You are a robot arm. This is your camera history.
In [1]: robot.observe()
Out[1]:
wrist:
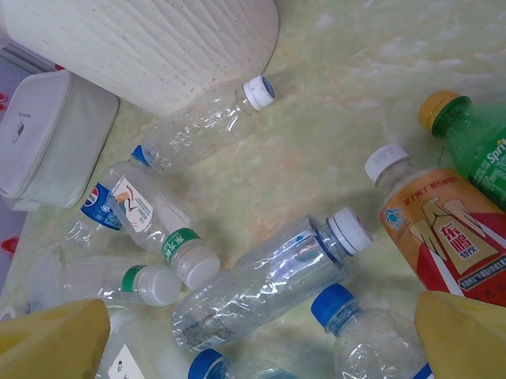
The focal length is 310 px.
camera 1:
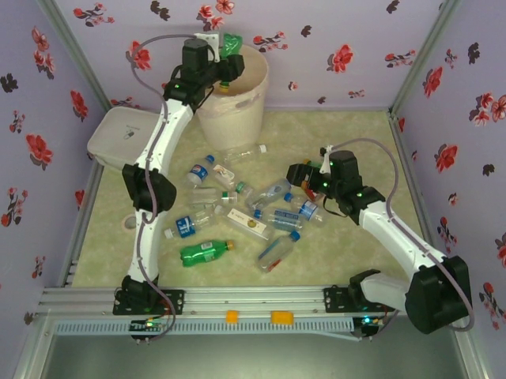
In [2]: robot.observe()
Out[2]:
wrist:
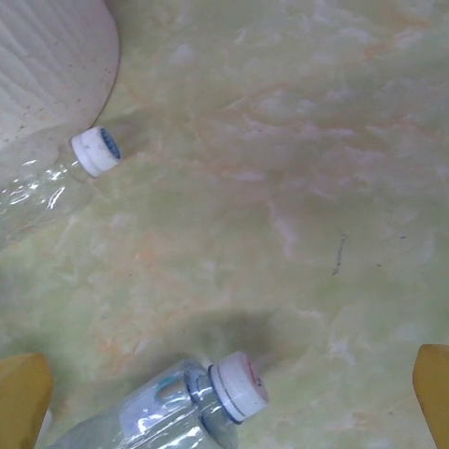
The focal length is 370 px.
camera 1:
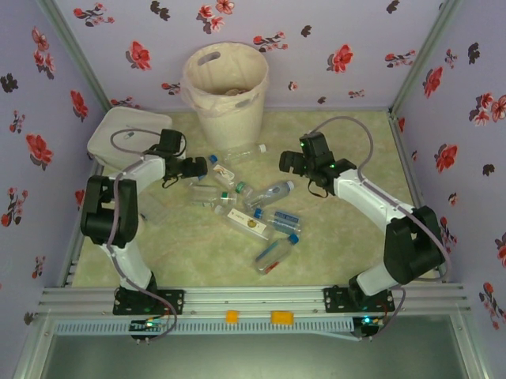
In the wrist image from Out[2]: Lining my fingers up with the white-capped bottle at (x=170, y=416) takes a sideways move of 3 centimeters left.
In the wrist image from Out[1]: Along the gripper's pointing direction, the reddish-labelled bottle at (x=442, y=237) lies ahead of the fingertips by 7 centimeters.
